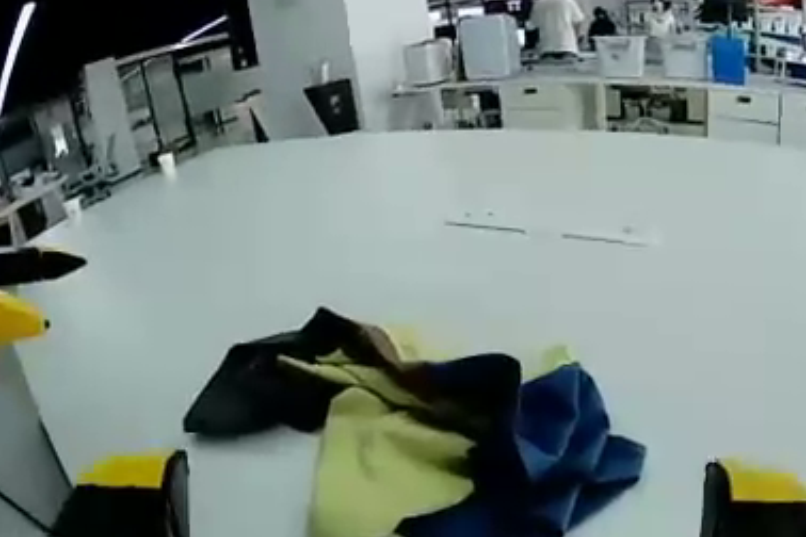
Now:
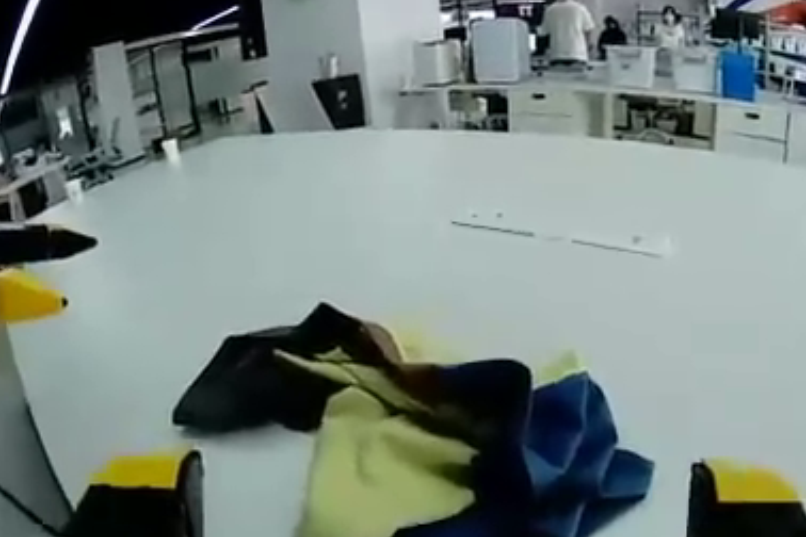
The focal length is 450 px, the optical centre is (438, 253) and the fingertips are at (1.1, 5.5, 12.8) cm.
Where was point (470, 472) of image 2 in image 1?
[468, 463]
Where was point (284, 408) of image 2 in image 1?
[291, 410]
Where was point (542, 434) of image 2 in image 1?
[535, 423]
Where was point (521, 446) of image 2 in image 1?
[514, 435]
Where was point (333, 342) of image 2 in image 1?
[334, 344]
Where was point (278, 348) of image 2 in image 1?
[281, 353]
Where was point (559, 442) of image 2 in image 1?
[553, 431]
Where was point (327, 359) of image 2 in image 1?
[328, 361]
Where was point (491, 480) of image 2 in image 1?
[487, 469]
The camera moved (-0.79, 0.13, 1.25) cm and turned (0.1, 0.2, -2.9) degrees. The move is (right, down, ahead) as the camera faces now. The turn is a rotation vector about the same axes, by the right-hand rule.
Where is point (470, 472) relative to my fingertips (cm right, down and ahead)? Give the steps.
Match in image 1: (468, 463)
Lens distortion: too large to triangulate
Depth ~ 24.6 cm
Right of the camera ~ 1.9 cm
Down from the camera ~ 13.0 cm
Offset = (right, down, depth) - fingertips = (1.9, 13.0, 24.6) - (1.1, 5.5, 12.8) = (0.8, 7.5, 11.8) cm
If I closed now, would that point be between the fingertips? no
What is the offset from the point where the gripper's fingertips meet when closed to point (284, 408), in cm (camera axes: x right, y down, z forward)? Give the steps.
Match in image 1: (291, 410)
Lens distortion: too large to triangulate
Depth ~ 31.7 cm
Right of the camera ~ -11.8 cm
Down from the camera ~ 11.9 cm
Offset = (right, down, depth) - fingertips = (-11.8, 11.9, 31.7) - (1.1, 5.5, 12.8) = (-12.9, 6.4, 18.9) cm
If I closed now, would that point be between the fingertips? no
